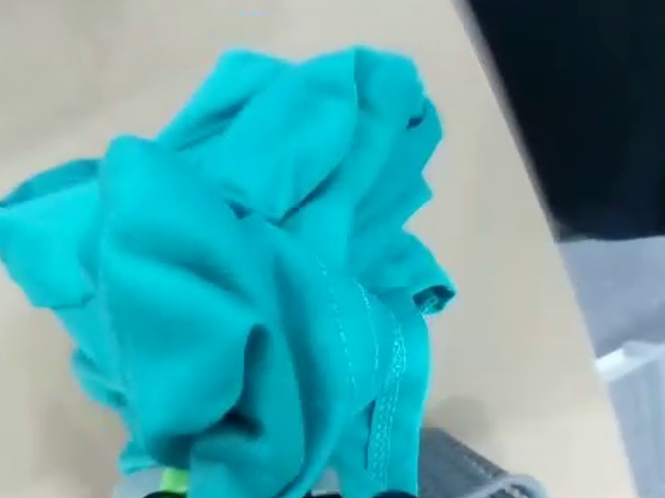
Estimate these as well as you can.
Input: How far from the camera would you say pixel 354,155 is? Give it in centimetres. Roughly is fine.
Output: The camera is 13 cm from pixel 354,155.
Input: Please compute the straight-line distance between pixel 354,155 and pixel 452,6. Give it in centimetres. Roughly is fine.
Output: Best guess: 34 cm.
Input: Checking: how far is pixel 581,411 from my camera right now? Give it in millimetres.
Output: Roughly 454 mm.
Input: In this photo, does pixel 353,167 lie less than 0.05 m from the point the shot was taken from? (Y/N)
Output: N.
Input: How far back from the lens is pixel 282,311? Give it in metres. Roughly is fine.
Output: About 0.11 m.
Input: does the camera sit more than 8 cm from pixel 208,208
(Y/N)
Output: Y.
